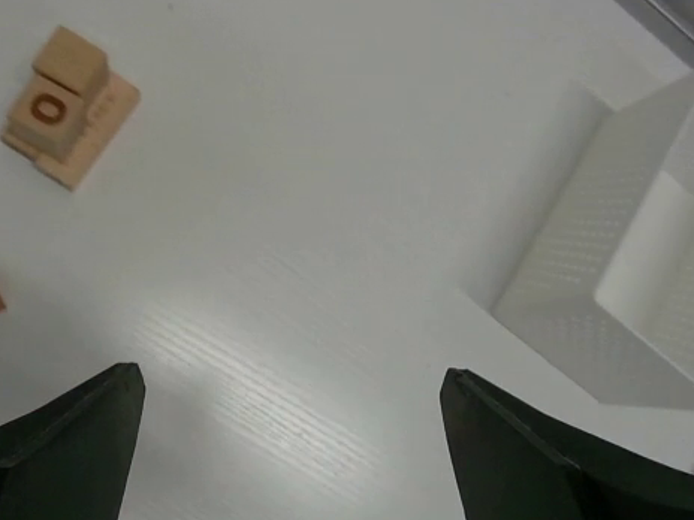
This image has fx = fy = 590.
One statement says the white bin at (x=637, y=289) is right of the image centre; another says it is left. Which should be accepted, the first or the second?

the first

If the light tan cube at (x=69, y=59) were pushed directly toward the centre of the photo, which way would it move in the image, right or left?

right

